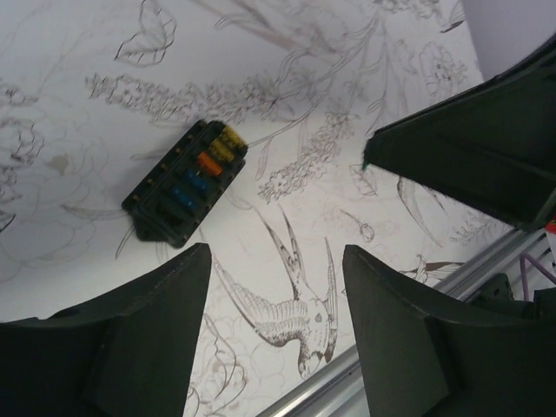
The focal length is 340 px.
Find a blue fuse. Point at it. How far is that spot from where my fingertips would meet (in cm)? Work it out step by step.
Where the fingertips would meet: pixel (264, 250), depth ≈ 15.0 cm
Blue fuse: pixel (182, 199), depth ≈ 22.8 cm
Ahead = object depth - fingertip depth = 22.8 - 15.0 = 7.8 cm
Right of the fingertips ≈ -5.8 cm
Down from the fingertips ≈ -2.5 cm
Distance = √(ahead² + right² + down²) = √(7.8² + (-5.8)² + (-2.5)²) = 10.0 cm
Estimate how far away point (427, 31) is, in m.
0.509
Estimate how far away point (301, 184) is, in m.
0.332
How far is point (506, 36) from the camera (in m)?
0.596
